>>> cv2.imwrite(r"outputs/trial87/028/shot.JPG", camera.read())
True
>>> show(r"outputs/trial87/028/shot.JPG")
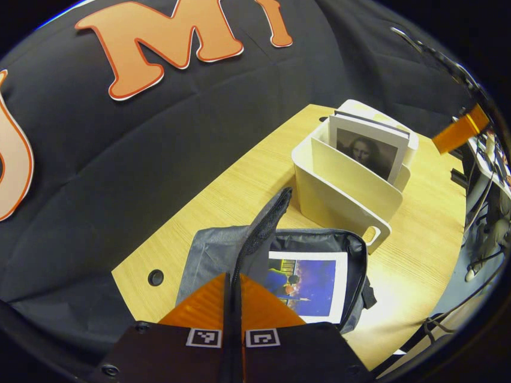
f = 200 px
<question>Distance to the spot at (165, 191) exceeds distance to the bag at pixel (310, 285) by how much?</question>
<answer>6.5 in.</answer>
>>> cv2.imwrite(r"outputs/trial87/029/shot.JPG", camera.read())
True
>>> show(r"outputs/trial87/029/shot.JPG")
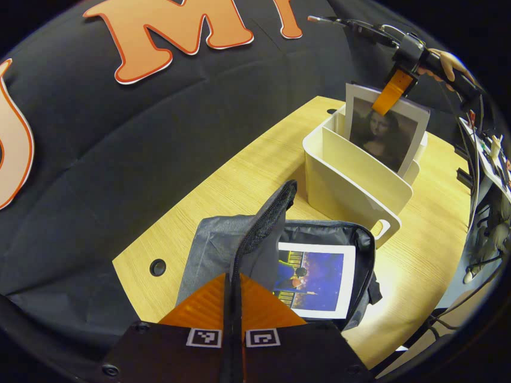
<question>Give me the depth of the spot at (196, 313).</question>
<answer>3.1 in.</answer>
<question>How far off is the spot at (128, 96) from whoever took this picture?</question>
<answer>10.1 in.</answer>
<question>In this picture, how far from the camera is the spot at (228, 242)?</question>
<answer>16.0 in.</answer>
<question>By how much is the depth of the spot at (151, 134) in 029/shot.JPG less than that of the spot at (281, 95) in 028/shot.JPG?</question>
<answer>12.3 in.</answer>
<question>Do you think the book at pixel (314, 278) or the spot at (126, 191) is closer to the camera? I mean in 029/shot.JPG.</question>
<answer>The book at pixel (314, 278).</answer>
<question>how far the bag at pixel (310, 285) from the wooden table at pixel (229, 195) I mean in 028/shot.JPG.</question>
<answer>14.6 in.</answer>
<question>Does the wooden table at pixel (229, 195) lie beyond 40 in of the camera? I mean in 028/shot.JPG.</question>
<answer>No.</answer>
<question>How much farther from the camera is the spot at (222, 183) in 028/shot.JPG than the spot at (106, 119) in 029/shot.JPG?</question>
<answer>14.3 in.</answer>
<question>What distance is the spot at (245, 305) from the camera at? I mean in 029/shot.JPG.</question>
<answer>3.6 in.</answer>
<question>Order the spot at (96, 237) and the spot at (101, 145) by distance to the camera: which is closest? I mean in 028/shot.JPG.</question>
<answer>The spot at (101, 145).</answer>
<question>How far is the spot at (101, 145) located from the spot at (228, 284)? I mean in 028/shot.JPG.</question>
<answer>14.3 in.</answer>
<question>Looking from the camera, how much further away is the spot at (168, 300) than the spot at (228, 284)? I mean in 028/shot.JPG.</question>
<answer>10.2 in.</answer>
